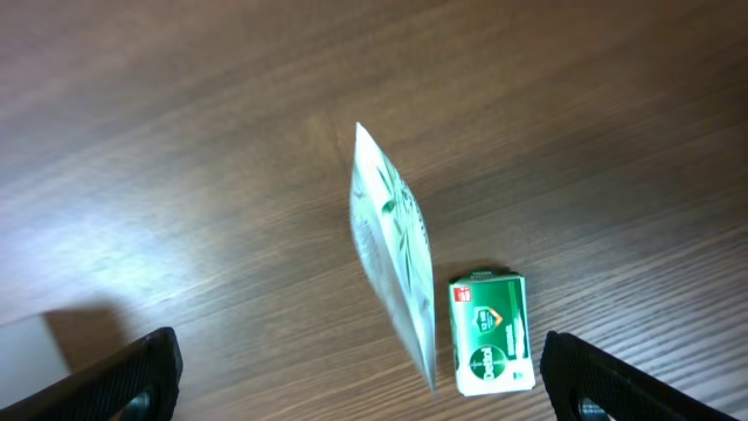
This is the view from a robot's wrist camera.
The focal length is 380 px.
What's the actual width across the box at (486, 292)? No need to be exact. Roughly 6 cm.
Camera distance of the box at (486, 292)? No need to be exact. 29 cm or so.
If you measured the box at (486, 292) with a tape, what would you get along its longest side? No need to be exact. close to 9 cm
